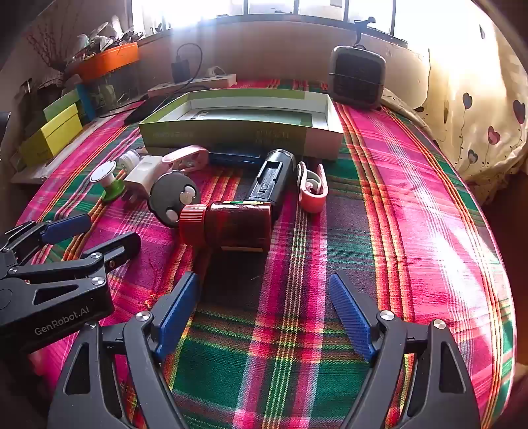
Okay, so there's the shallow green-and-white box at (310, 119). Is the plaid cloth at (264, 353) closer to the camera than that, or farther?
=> Closer
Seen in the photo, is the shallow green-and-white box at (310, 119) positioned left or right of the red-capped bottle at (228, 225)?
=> Right
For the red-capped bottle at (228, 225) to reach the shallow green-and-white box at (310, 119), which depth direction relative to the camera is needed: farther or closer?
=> Farther
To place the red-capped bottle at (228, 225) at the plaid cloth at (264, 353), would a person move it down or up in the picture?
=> Down
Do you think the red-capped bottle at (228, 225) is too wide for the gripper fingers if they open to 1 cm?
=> Yes
